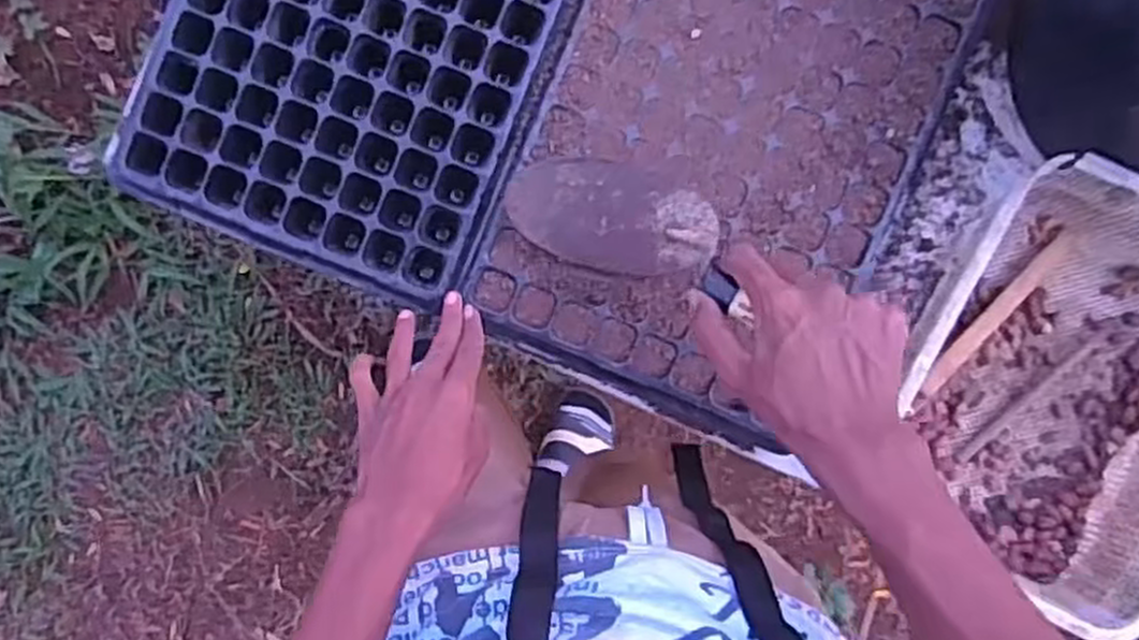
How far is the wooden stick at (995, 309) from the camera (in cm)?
64.8
